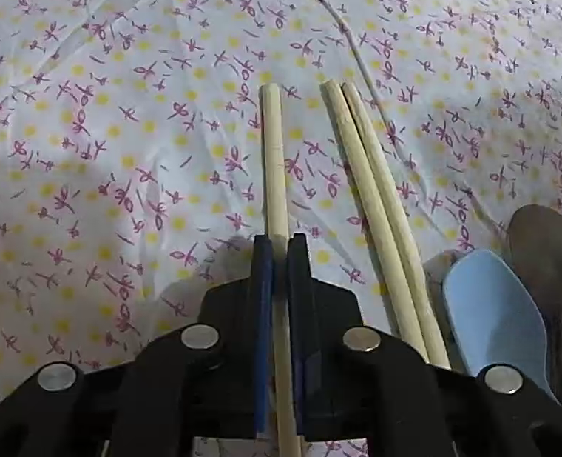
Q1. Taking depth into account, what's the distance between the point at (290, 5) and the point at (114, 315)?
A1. 12.5 centimeters

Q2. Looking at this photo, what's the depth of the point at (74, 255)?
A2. 12.5 centimeters

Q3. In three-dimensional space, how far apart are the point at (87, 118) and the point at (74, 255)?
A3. 4.5 centimeters

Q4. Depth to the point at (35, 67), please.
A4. 13.7 centimeters

